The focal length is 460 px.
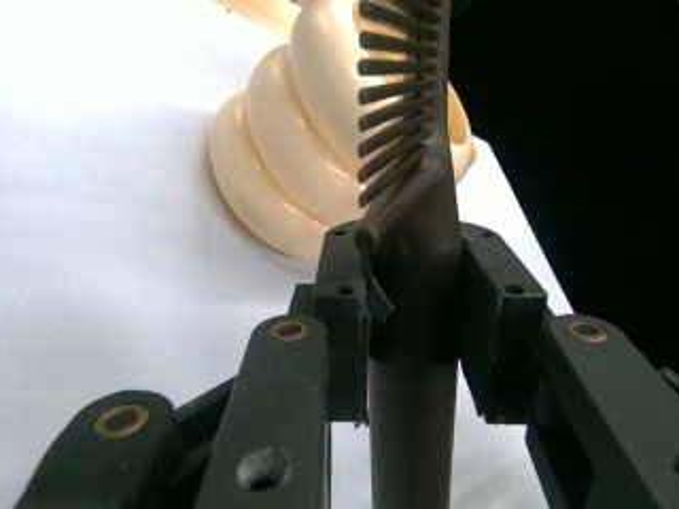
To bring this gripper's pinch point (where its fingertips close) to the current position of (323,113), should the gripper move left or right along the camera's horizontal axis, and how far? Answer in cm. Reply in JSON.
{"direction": "left", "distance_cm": 2.1}

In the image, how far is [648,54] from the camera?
985 mm

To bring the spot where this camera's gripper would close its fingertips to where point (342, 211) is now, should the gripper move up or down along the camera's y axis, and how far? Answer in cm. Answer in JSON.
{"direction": "up", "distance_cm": 2.1}

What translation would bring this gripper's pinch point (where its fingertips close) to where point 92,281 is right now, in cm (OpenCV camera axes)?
(-10.4, 0.7, 5.8)

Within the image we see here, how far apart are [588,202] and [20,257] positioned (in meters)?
1.23

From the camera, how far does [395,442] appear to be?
8.8 cm

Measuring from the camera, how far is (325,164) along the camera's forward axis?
0.626ft

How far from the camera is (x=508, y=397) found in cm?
7.6

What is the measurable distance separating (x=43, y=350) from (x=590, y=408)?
15.5 cm

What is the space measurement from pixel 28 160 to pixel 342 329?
0.517ft

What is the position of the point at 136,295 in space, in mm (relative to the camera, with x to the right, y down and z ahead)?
(-76, 16, 178)

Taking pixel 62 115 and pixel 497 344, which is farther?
pixel 62 115

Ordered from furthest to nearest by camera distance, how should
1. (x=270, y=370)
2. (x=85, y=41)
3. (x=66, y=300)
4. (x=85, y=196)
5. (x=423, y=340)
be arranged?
(x=85, y=41) > (x=85, y=196) > (x=66, y=300) > (x=423, y=340) > (x=270, y=370)

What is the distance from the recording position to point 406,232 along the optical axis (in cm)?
8.6

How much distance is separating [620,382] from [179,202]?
193 millimetres

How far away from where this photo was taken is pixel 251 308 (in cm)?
21.2

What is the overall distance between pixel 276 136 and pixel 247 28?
173mm

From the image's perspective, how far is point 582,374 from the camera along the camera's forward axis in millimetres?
60

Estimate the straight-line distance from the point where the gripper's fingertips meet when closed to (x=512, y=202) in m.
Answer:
0.48

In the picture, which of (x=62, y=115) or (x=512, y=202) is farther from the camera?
(x=512, y=202)

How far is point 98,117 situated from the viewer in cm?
20.4

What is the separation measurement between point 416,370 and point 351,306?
20 millimetres

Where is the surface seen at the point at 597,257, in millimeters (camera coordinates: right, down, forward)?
(644, 8, 1116)

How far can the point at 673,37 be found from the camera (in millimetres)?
943

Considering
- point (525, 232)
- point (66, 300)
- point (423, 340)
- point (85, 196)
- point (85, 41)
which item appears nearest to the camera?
point (423, 340)

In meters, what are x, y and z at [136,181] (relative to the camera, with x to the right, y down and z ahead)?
(-0.087, -0.031, 0.202)

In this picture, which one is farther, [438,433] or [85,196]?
[85,196]
